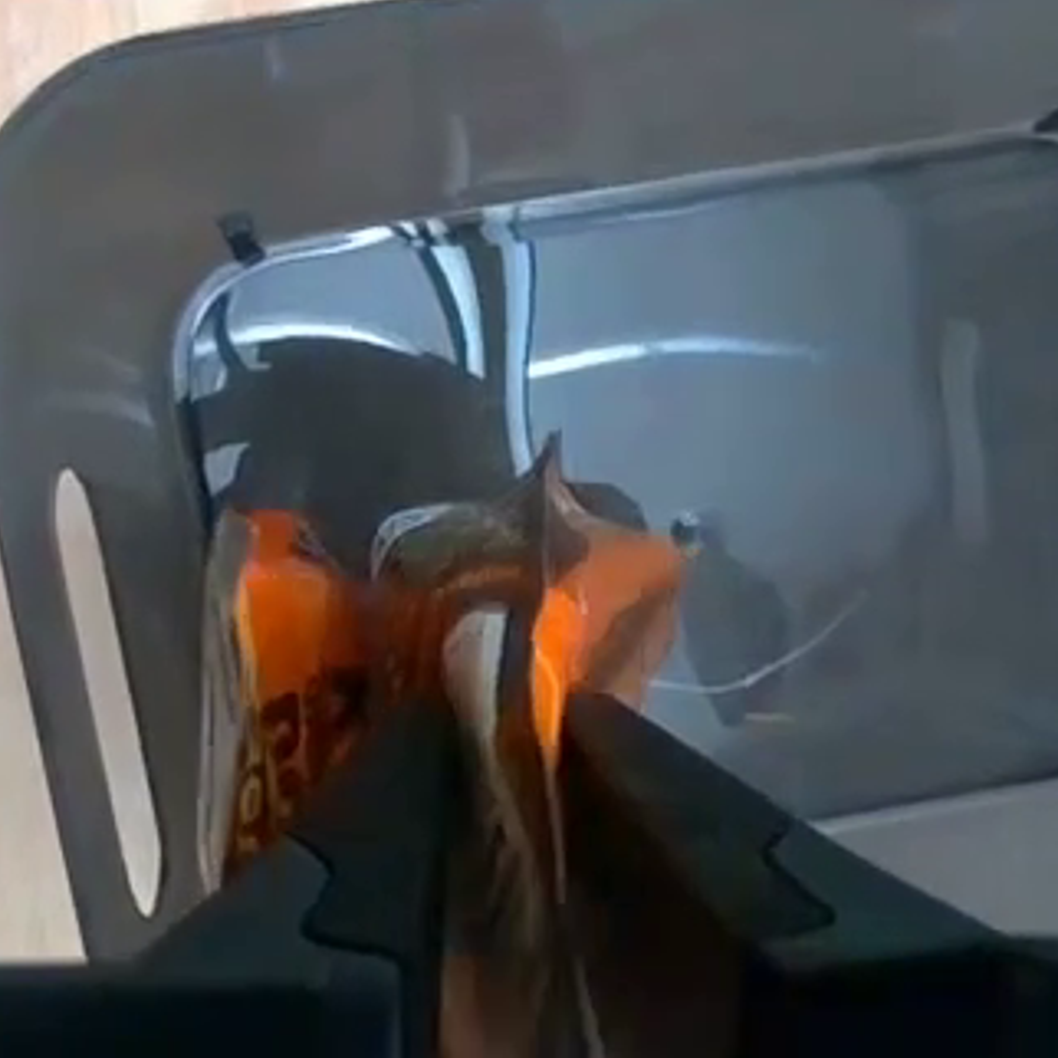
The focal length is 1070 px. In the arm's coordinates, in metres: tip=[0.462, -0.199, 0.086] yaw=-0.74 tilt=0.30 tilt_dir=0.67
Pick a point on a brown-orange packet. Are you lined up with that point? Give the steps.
Brown-orange packet: at (415, 665)
Where the gripper would land: (485, 731)
Gap right in the picture ≈ -0.007 m
Gap up in the picture ≈ 0.007 m
Picture right, in the arm's axes = (cos(yaw), sin(yaw)) = (cos(-0.74), sin(-0.74)) = (0.738, -0.674)
Picture up, in the arm's axes = (-sin(yaw), cos(yaw)) = (0.674, 0.738)
Move = gap right * picture right + gap up * picture up = -0.007 * (0.738, -0.674) + 0.007 * (0.674, 0.738) = (0.000, 0.010) m
Target = tip + move = (0.462, -0.199) + (0.000, 0.010) = (0.462, -0.189) m
Distance to move = sqrt(0.000^2 + 0.010^2) = 0.010 m
Lined up (within 0.02 m)? 0.010 < 0.02, so yes
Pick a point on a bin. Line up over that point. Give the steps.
Bin: at (809, 389)
Where the gripper would land: (485, 731)
Gap right in the picture ≈ 0.072 m
Gap up in the picture ≈ 0.043 m
Picture right, in the arm's axes = (cos(yaw), sin(yaw)) = (cos(-0.74), sin(-0.74)) = (0.738, -0.674)
Picture up, in the arm's axes = (-sin(yaw), cos(yaw)) = (0.674, 0.738)
Move = gap right * picture right + gap up * picture up = 0.072 * (0.738, -0.674) + 0.043 * (0.674, 0.738) = (0.082, -0.017) m
Target = tip + move = (0.462, -0.199) + (0.082, -0.017) = (0.544, -0.216) m
Distance to move = sqrt(0.082^2 + (-0.017)^2) = 0.084 m
Lined up before moving (within 0.02 m)? 0.084 >= 0.02, so no
